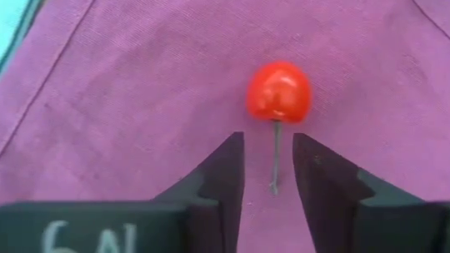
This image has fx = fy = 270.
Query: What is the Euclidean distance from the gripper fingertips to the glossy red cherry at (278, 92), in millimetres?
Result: Approximately 23 millimetres
